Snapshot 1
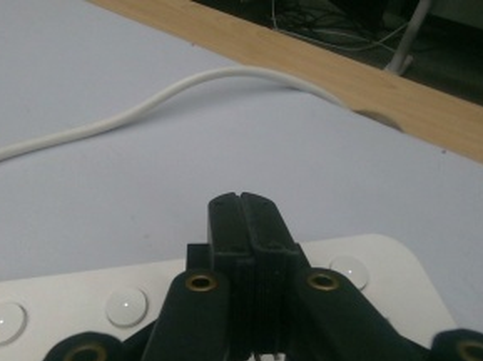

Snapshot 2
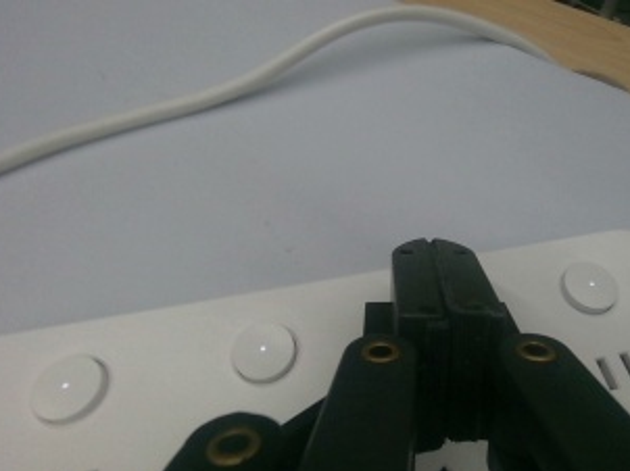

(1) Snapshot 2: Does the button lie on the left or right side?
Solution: right
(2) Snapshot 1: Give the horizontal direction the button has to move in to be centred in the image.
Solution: right
